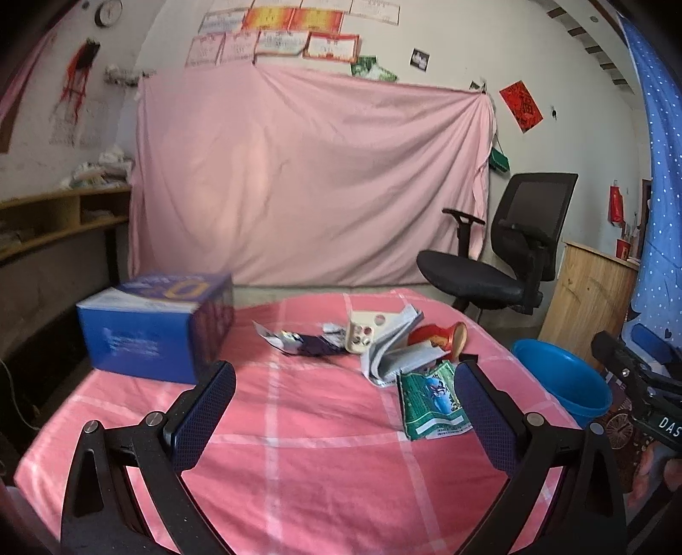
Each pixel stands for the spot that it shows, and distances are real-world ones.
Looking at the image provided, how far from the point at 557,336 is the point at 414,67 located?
146.3 centimetres

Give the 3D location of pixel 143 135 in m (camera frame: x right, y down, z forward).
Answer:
(-0.994, -0.763, 0.854)

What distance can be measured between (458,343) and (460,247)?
0.994m

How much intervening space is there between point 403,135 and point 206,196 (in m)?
1.006

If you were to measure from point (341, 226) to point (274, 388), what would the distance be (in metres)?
1.081

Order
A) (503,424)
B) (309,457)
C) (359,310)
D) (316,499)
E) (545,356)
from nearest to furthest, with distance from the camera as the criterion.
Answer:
1. (503,424)
2. (316,499)
3. (309,457)
4. (359,310)
5. (545,356)

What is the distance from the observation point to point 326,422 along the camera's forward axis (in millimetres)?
200

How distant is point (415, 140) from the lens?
44.55 inches

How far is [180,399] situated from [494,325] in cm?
189.2

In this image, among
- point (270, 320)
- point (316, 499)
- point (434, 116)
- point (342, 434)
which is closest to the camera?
point (316, 499)

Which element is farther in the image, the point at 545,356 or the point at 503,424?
the point at 545,356

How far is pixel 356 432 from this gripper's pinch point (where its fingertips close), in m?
0.104

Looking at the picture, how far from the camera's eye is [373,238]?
126.2 cm

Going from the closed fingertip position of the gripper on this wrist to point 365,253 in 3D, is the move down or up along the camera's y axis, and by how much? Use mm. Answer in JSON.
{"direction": "up", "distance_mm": 204}

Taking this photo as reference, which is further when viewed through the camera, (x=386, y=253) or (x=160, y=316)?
(x=386, y=253)

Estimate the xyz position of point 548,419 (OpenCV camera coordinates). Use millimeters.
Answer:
(227, 145, 192)

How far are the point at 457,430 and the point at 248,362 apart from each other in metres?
0.220

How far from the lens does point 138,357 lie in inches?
7.29

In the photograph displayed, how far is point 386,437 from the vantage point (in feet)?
0.615

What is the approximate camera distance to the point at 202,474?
127 millimetres

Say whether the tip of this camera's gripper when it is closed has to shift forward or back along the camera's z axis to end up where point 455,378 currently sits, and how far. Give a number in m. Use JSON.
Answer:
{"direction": "back", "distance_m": 0.023}

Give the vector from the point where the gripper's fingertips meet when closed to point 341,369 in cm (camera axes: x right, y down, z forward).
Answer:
(0.0, 5.1, 13.8)

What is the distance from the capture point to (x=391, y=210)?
1.234 metres

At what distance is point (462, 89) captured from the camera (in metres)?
1.040

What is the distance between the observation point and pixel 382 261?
1.311 metres

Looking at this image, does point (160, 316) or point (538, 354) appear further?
point (538, 354)

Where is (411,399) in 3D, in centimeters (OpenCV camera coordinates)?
(6.1, 9.7, 20.9)
